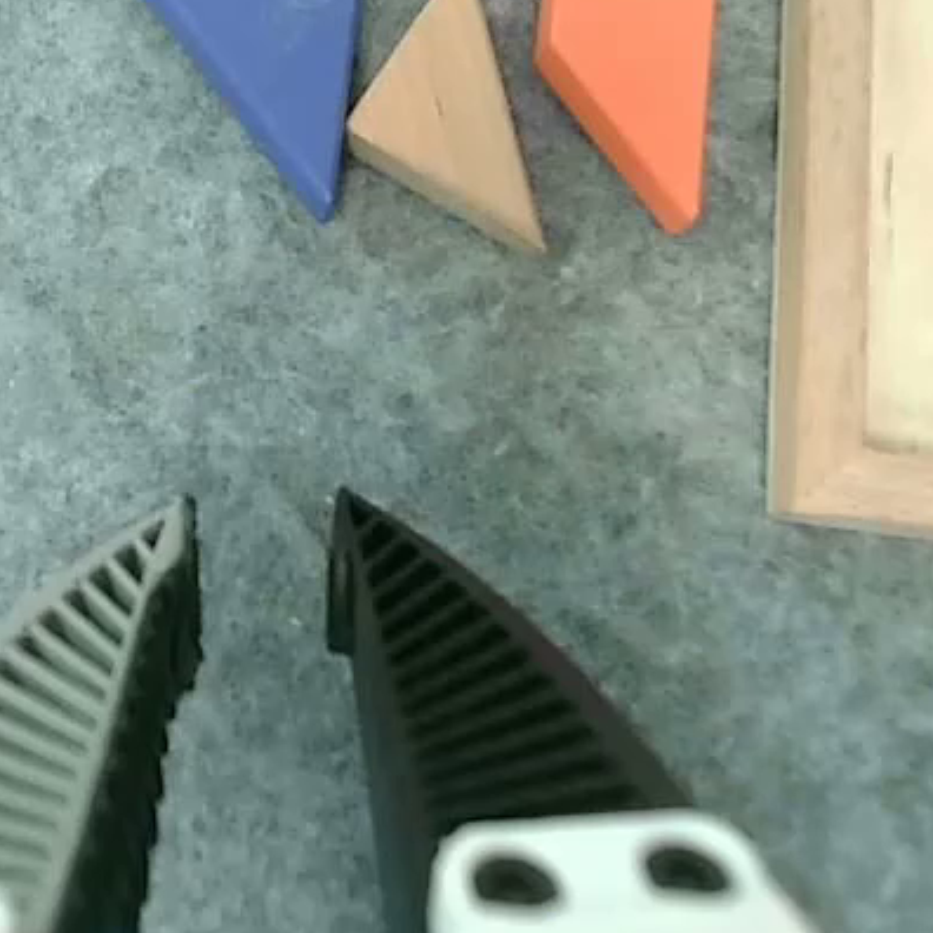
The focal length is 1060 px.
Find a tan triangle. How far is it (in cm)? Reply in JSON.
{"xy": [455, 126], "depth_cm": 15.5}
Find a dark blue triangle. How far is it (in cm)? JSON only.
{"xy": [272, 10], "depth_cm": 15.7}
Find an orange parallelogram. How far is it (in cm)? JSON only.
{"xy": [627, 24], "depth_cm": 15.6}
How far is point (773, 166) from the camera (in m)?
0.165
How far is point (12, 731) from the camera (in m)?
0.089
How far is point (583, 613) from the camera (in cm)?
14.9
